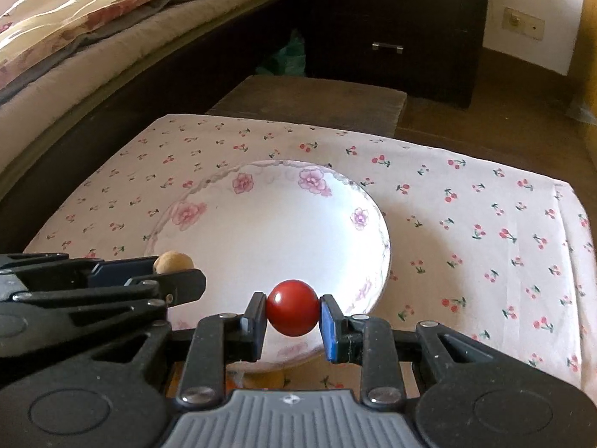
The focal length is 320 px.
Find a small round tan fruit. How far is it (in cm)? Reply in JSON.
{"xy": [173, 261], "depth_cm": 17.9}
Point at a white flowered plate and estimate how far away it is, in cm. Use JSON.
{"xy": [260, 224], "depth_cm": 27.1}
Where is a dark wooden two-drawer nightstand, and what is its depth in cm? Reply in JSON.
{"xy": [388, 13], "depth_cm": 71.2}
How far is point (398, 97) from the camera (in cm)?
42.4
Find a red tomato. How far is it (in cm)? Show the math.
Position in the image: (293, 307)
Endpoints: (273, 288), (312, 327)
Size in the image = √((312 - 273)² + (327 - 288)²) = 55 px
Real size ≈ 2.4 cm
Depth = focal length × real size / size in the image = 320 × 2.4 / 55 = 14.0 cm
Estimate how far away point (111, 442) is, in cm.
3.8
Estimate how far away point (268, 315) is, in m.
0.137
